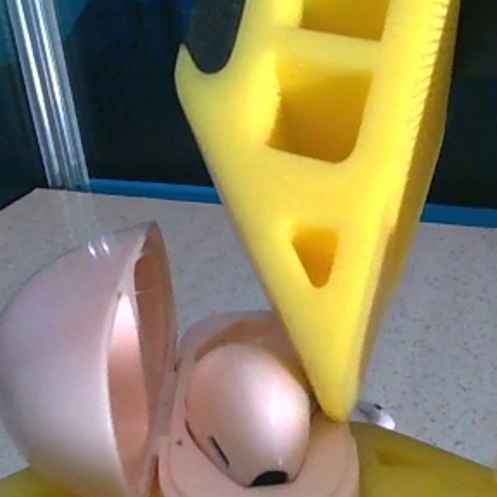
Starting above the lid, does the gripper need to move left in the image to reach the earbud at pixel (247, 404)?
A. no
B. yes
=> A
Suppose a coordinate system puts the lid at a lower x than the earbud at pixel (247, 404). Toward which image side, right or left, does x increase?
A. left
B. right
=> B
